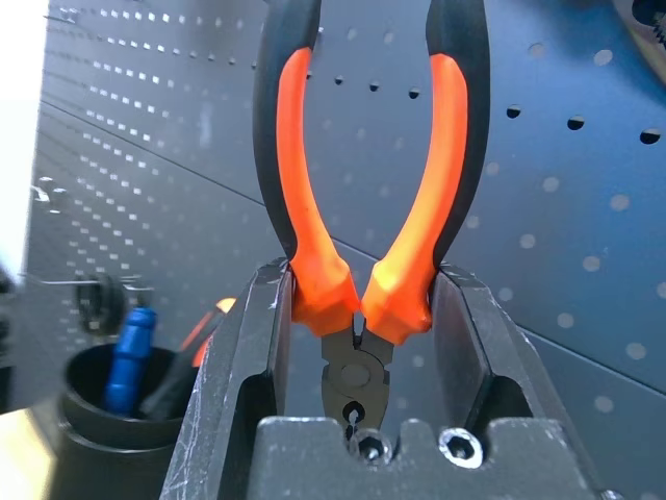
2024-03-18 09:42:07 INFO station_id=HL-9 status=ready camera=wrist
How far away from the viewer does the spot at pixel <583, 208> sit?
6.5 inches
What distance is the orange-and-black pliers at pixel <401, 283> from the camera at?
4.0 inches
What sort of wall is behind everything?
A blue-grey panel with rows of holes
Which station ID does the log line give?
The log line gives the station ID as HL-9.
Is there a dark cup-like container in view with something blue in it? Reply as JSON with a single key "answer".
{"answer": "yes"}
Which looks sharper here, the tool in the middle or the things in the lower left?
The tool in the middle
